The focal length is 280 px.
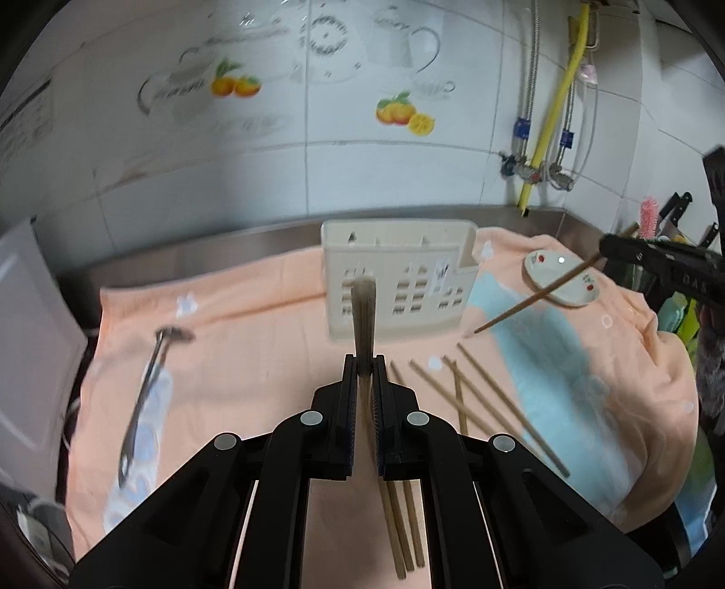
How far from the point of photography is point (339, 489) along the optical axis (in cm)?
21.3

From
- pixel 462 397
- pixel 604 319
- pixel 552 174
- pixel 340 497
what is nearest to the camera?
pixel 340 497

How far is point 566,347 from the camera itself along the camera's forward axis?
1.178 feet

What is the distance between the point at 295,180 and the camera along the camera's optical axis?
0.36 metres

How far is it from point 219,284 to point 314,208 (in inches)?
7.19

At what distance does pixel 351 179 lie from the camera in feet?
1.29

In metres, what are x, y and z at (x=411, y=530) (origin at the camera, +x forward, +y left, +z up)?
(0.181, -0.041, -0.214)

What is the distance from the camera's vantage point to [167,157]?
27.0 centimetres

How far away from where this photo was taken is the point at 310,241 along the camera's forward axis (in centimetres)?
40.0

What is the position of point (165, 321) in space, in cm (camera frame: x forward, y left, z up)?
(35.0, 31.1, -4.4)

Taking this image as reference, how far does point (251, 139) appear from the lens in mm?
305

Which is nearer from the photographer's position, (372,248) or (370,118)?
(372,248)

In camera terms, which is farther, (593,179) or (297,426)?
(593,179)

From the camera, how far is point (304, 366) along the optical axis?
0.33 meters

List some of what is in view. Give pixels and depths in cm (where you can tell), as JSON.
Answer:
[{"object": "wooden chopstick", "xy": [364, 317]}, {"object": "cream slotted utensil holder", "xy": [399, 281], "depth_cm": 31.0}, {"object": "metal spoon", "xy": [145, 394], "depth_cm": 24.5}]

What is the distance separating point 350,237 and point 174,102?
0.30 m

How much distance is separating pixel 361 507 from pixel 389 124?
470 mm

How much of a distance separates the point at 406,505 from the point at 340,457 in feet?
0.69
